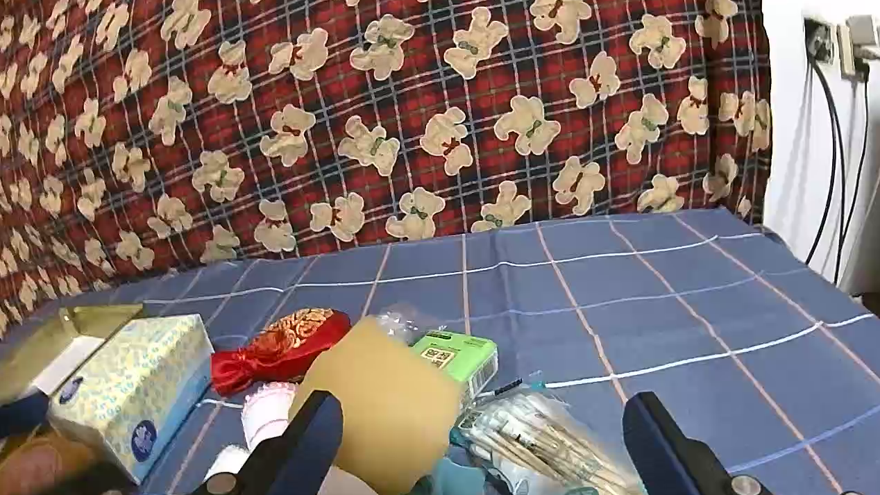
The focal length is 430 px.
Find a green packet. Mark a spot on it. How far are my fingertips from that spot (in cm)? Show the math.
Where the fingertips would meet: at (484, 399), depth ≈ 12.9 cm
Green packet: at (470, 359), depth ≈ 24.8 cm
Ahead = object depth - fingertip depth = 24.8 - 12.9 = 11.9 cm
Right of the fingertips ≈ -0.8 cm
Down from the fingertips ≈ 1.0 cm
Distance = √(ahead² + right² + down²) = √(11.9² + (-0.8)² + 1.0²) = 12.0 cm
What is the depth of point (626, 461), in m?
0.194
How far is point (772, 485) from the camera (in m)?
0.157
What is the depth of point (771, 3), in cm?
40.8
